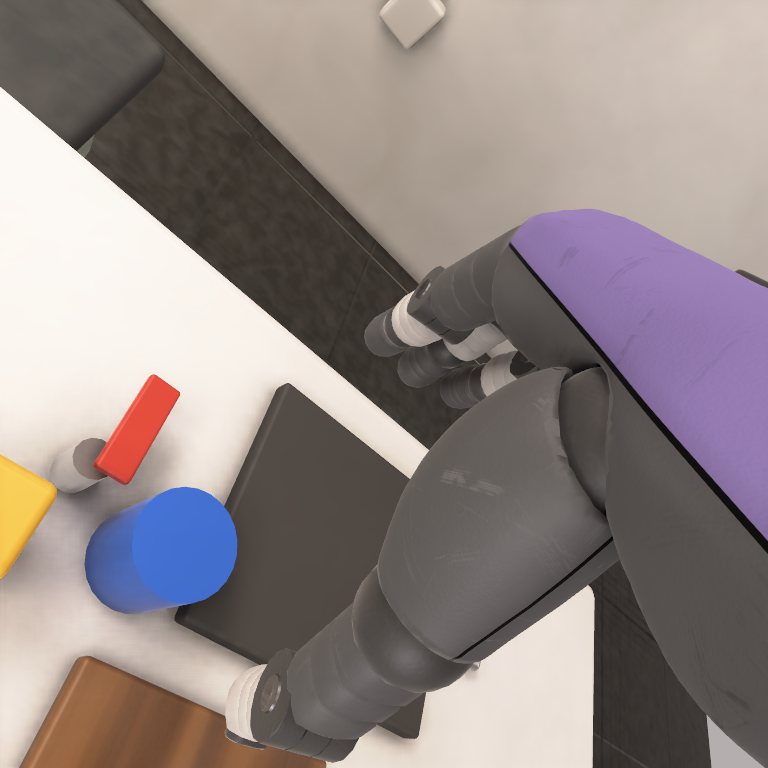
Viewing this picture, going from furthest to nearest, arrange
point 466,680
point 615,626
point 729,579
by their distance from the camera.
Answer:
point 615,626 → point 466,680 → point 729,579

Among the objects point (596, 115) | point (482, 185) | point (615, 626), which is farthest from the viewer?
point (615, 626)

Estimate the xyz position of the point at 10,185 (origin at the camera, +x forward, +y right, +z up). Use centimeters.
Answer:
(33.1, -19.8, 10.5)

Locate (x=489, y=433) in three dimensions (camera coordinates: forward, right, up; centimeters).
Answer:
(8.6, 1.4, -0.7)

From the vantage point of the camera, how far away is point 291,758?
325 mm

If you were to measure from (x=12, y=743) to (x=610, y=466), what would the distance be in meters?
0.288

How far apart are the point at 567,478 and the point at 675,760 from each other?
8.699ft

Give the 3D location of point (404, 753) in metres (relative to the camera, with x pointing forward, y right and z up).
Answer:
(0.394, 0.013, -0.233)

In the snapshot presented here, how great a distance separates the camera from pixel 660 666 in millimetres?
2318

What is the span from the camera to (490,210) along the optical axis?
1739 millimetres

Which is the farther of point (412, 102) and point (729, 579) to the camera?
point (412, 102)

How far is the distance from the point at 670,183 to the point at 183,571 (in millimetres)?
1630

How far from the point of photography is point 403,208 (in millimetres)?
1798

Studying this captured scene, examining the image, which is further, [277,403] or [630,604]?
[630,604]

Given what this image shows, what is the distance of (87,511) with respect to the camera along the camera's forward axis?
0.999 ft

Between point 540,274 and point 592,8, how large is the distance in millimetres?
1501

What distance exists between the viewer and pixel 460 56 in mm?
1454

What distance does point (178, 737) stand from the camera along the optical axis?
0.289m

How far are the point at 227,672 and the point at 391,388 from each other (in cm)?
140.5

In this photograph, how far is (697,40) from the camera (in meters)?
1.322

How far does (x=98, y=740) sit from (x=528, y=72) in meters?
1.539

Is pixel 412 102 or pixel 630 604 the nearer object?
pixel 412 102

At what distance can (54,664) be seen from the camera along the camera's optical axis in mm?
274
